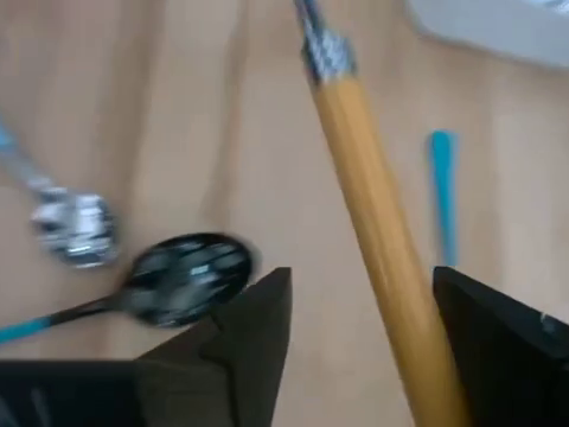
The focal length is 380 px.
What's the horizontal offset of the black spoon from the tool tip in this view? 0.071 m left
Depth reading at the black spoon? 0.171 m
